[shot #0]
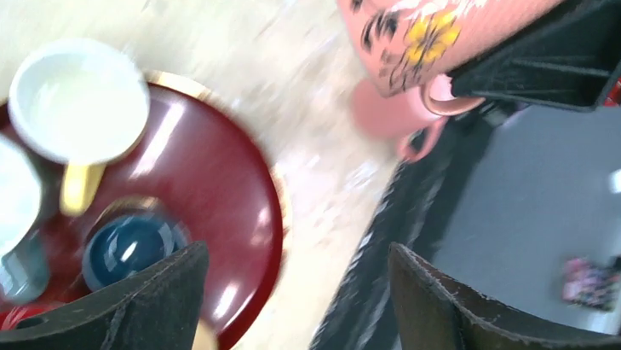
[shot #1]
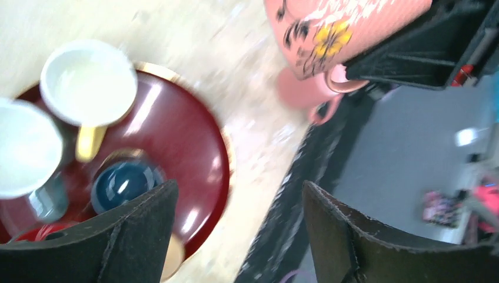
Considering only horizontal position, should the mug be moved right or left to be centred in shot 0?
Right.

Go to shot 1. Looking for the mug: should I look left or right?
Left.

